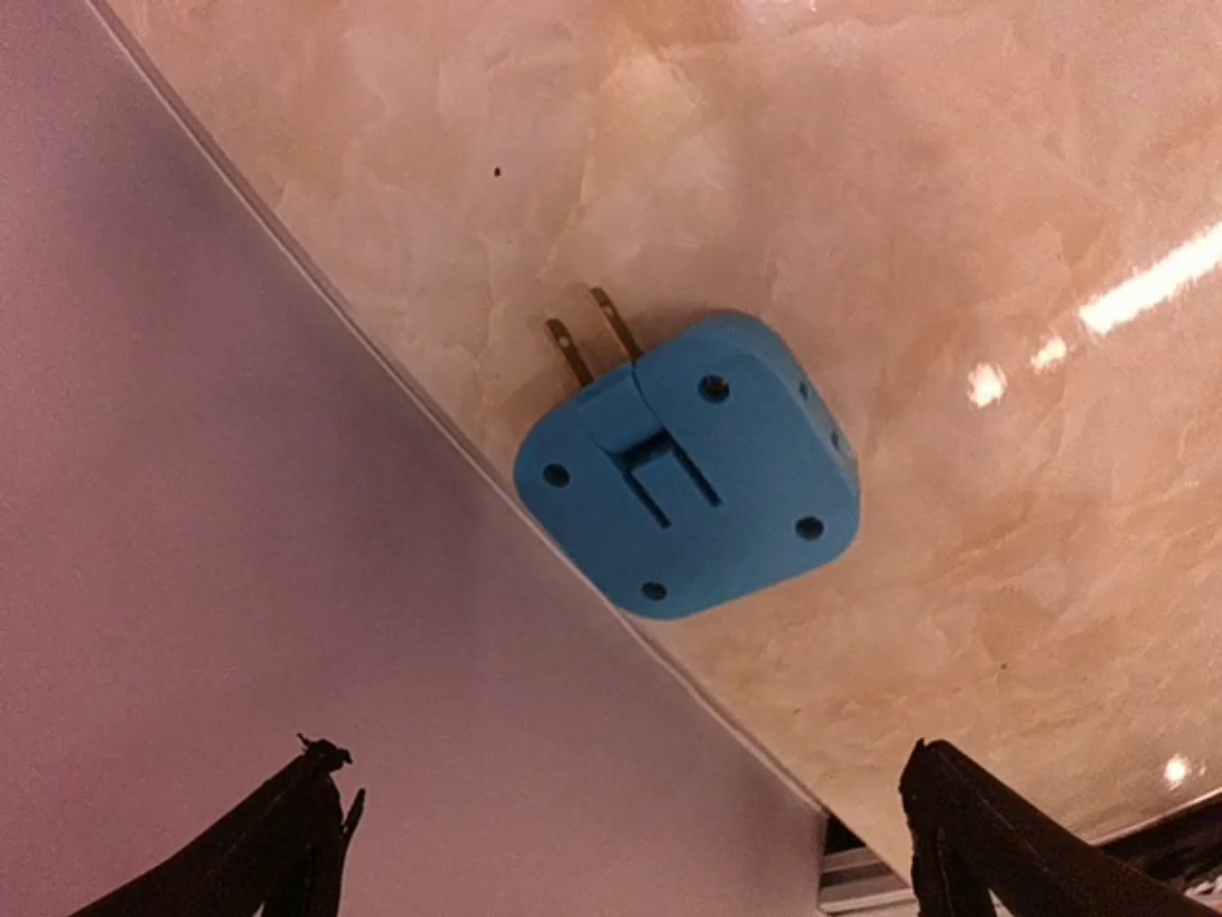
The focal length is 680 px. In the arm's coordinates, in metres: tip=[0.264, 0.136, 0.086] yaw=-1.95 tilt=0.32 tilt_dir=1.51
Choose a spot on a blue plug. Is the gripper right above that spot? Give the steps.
Blue plug: at (694, 478)
Going straight down, the gripper lands at: (703, 547)
Error right in the image ≈ -0.003 m
Error up in the image ≈ 0.017 m
Image right, in the arm's axes = (cos(yaw), sin(yaw)) = (cos(-1.95), sin(-1.95)) = (-0.370, -0.929)
Image up, in the arm's axes = (-sin(yaw), cos(yaw)) = (0.929, -0.370)
Move = error right × image right + error up × image up = -0.003 × (-0.370, -0.929) + 0.017 × (0.929, -0.370) = (0.017, -0.004) m
New position = tip + move = (0.264, 0.136) + (0.017, -0.004) = (0.281, 0.132) m
Distance to move = √(0.017² + (-0.004)²) = 0.017 m
Lined up (within 0.02 m)? 0.017 < 0.02, so yes
